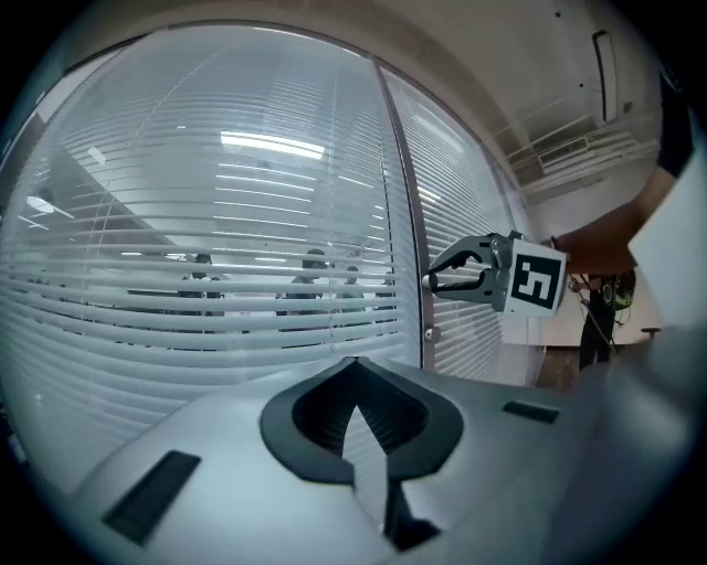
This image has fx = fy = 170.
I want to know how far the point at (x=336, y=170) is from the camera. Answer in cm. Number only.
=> 25.0
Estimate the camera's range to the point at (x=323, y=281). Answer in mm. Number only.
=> 219
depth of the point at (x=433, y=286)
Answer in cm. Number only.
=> 27.7
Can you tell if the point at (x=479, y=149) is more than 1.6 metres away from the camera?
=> no
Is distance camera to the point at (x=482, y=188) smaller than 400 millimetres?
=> no
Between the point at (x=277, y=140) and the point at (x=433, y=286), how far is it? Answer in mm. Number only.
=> 359
